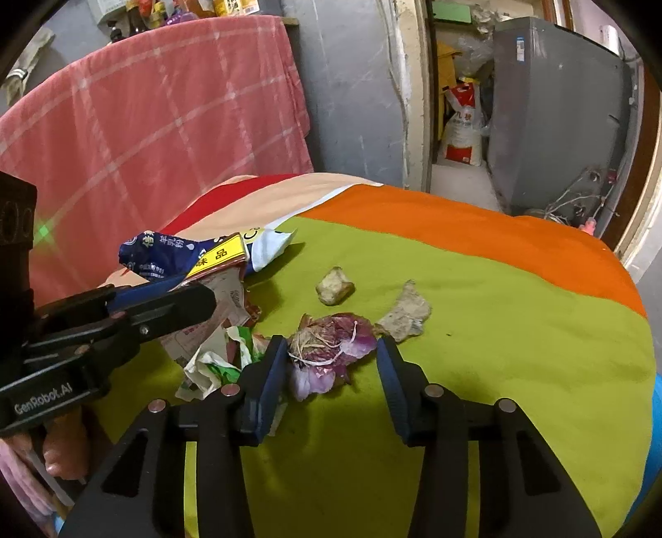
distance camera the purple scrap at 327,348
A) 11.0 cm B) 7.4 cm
A) 11.0 cm
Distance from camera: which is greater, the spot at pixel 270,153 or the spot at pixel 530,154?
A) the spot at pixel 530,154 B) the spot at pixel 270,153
A) the spot at pixel 530,154
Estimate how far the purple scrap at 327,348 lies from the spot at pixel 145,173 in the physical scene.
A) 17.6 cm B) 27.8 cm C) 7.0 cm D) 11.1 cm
B) 27.8 cm
